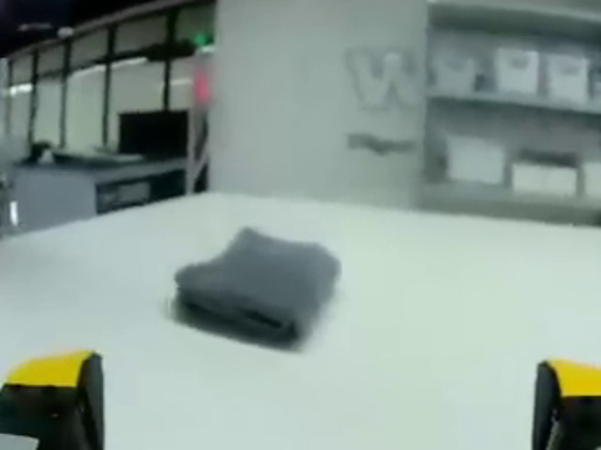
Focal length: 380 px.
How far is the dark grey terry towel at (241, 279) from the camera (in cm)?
44.4
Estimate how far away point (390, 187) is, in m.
2.79
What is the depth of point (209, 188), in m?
3.13
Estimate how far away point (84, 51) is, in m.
4.10
